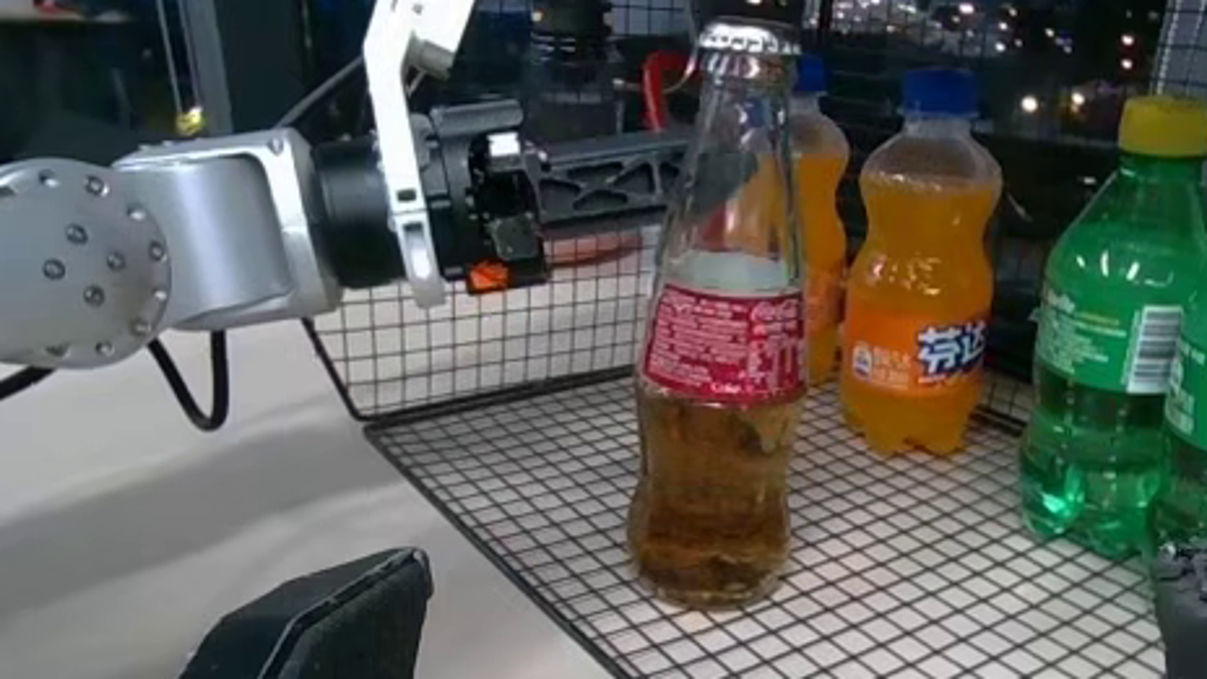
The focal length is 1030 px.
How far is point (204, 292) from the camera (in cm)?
31.1
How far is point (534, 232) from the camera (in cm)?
33.4
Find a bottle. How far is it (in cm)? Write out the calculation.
Location: (1135, 253)
Edges: (1063, 535), (1169, 97)
Apparent span = √((1169 − 1063)² + (535 − 97)²) = 451 px
Actual span ≈ 15.6 cm
Distance from the camera = focal length × actual span / apparent span = 1030 × 15.6 / 451 = 35.6 cm
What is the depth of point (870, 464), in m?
0.452
